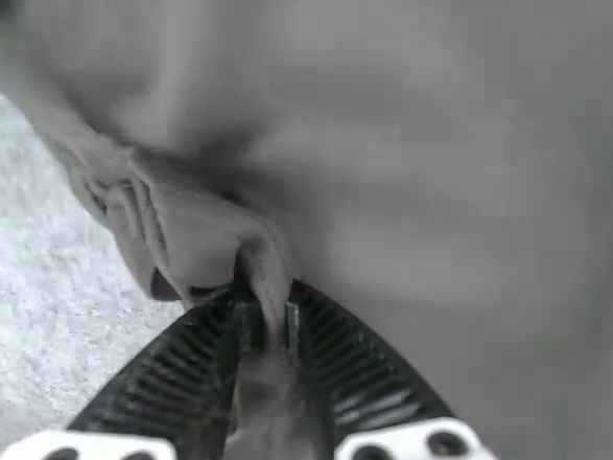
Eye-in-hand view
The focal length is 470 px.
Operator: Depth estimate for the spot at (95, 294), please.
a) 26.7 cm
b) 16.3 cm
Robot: b
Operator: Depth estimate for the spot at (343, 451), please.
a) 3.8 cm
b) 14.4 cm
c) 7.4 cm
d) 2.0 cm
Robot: c
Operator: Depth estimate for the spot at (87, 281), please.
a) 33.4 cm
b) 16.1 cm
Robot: b
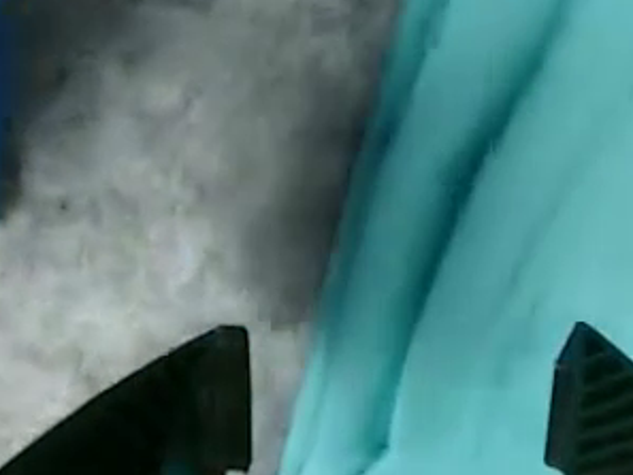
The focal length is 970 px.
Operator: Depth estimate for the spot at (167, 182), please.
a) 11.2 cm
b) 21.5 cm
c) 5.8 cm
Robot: a
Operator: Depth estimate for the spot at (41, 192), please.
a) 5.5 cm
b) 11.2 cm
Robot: b
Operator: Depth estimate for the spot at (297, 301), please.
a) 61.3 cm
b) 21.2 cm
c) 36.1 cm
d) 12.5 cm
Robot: d
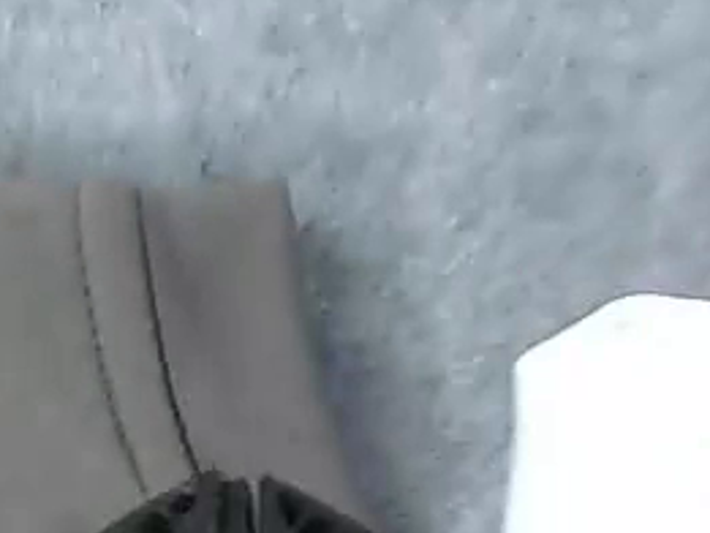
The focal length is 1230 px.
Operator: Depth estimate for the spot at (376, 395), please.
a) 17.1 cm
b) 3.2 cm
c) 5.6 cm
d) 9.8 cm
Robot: a
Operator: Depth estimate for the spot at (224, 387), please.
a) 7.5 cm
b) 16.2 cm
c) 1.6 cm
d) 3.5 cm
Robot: b
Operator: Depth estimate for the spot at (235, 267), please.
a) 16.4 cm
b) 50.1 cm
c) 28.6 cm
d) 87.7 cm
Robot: a
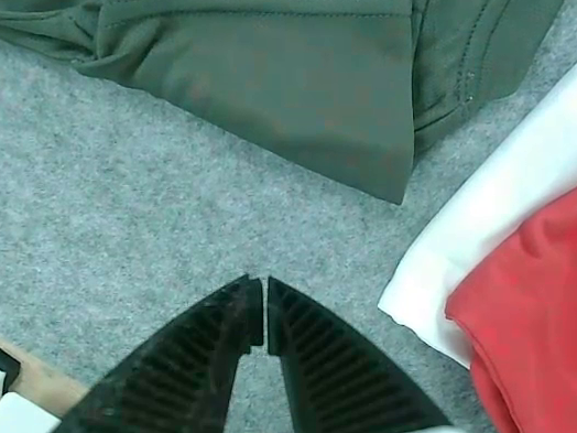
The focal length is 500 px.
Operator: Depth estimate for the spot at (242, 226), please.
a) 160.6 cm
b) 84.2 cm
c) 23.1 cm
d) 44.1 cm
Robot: c
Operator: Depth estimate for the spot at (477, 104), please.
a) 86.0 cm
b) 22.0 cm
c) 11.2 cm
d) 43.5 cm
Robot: b
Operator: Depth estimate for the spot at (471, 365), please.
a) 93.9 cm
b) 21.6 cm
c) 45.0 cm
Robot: b
